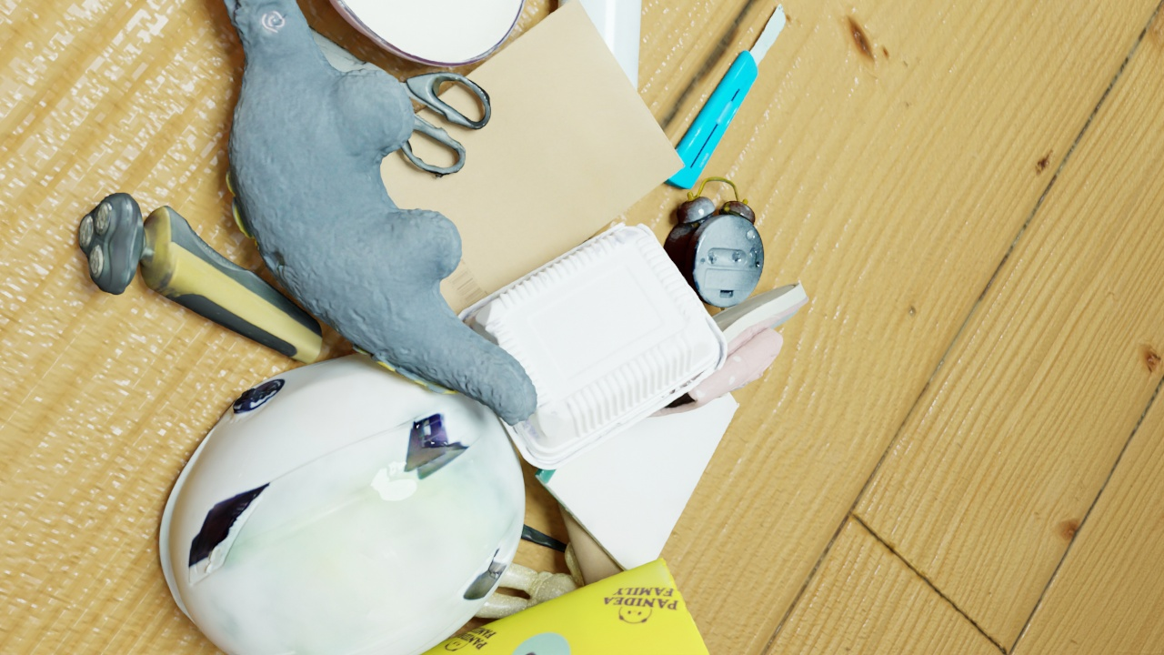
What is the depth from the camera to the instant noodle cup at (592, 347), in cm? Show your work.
Opposite edges: (505, 429), (711, 316)
Physical size across the view ≈ 16.7 cm
Size in the image = sqrt((711 - 505)^2 + (429 - 316)^2) = 235 px
Focal length ≈ 830 px
Distance = focal length * physical size / size in the image = 830 * 16.7 / 235 = 59.0 cm
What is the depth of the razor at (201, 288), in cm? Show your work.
Opposite edges: (78, 238), (320, 325)
Physical size across the view ≈ 16.9 cm
Size in the image = sqrt((320 - 78)^2 + (325 - 238)^2) = 257 px
Distance = focal length * physical size / size in the image = 830 * 16.9 / 257 = 54.6 cm
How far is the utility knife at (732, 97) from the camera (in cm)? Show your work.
Opposite edges: (778, 5), (673, 186)
Physical size across the view ≈ 18.9 cm
Size in the image = sqrt((778 - 673)^2 + (186 - 5)^2) = 209 px
Distance = focal length * physical size / size in the image = 830 * 18.9 / 209 = 75.1 cm
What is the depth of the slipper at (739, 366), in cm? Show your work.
Opposite edges: (654, 415), (802, 287)
Physical size across the view ≈ 17.0 cm
Size in the image = sqrt((802 - 654)^2 + (415 - 287)^2) = 196 px
Distance = focal length * physical size / size in the image = 830 * 17.0 / 196 = 72.0 cm
